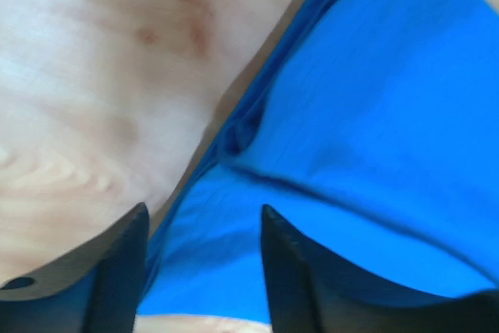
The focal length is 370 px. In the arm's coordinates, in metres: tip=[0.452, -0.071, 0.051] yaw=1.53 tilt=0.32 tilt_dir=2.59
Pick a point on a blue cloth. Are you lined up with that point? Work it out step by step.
Blue cloth: at (372, 139)
Spot straight below the gripper: (193, 172)
Offset right in the image ≈ 0.086 m
Offset up in the image ≈ 0.013 m
Image right, in the arm's axes = (cos(yaw), sin(yaw)) = (cos(1.53), sin(1.53)) = (0.041, 0.999)
Image up, in the arm's axes = (-sin(yaw), cos(yaw)) = (-0.999, 0.041)
Move = offset right × image right + offset up × image up = 0.086 × (0.041, 0.999) + 0.013 × (-0.999, 0.041) = (-0.009, 0.086) m
Target = tip + move = (0.452, -0.071) + (-0.009, 0.086) = (0.443, 0.015) m
Length of the move = √((-0.009)² + 0.086²) = 0.086 m
Lined up (within 0.02 m)? 0.086 ≥ 0.02, so no
